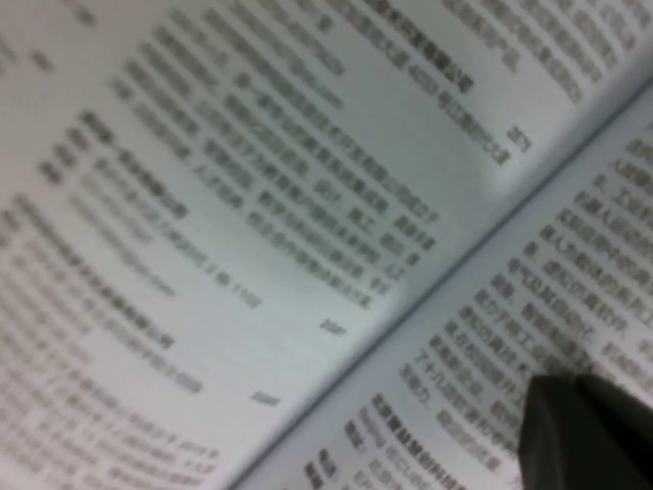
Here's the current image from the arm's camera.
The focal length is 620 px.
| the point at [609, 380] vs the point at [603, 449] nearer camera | The point at [603, 449] |
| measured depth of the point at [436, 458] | 0.128 metres |
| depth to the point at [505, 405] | 0.127 metres |
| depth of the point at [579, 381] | 0.113 metres |
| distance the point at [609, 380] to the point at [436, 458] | 0.037 metres |
